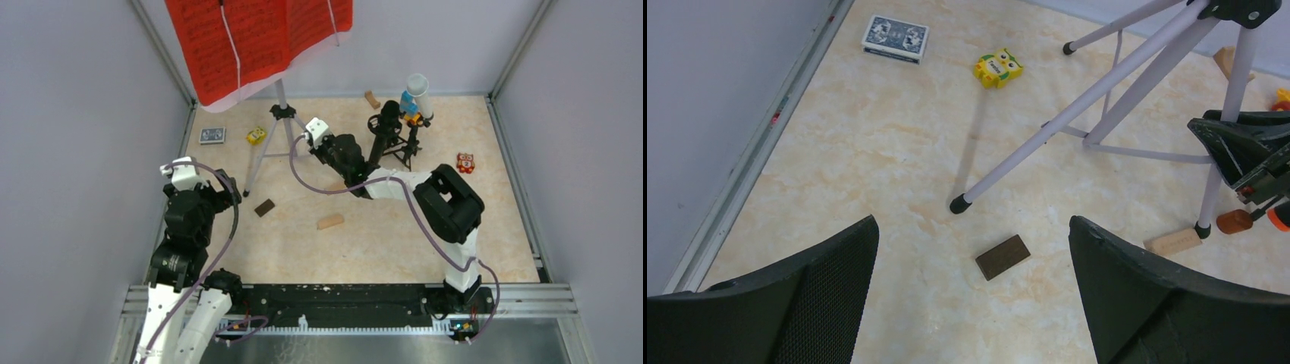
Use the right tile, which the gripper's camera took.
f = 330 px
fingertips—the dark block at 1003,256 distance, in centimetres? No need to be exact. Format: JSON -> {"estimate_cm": 25}
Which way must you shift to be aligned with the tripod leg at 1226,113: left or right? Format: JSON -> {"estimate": "right"}
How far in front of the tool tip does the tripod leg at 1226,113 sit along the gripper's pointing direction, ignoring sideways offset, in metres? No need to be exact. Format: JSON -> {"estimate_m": 0.17}
